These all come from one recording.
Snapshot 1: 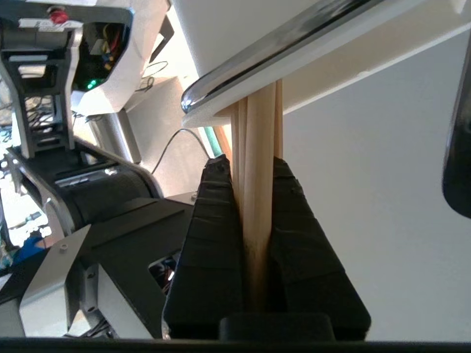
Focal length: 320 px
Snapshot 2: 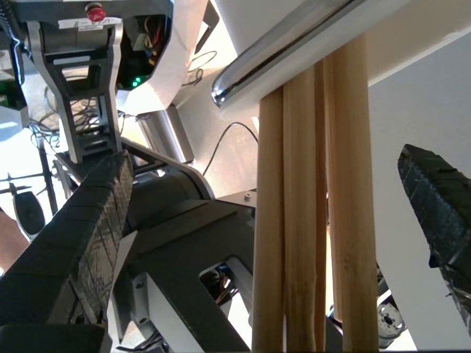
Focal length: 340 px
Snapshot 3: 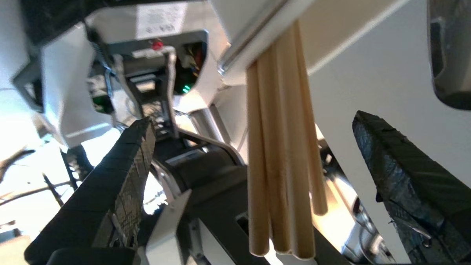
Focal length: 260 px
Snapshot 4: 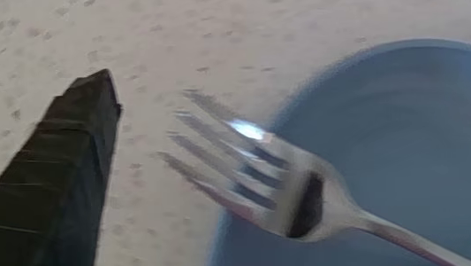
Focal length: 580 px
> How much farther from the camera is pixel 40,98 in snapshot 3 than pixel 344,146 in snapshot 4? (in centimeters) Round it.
39 cm
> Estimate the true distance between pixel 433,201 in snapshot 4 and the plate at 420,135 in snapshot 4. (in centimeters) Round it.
around 3 cm
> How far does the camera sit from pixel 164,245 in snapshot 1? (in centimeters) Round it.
around 45 cm
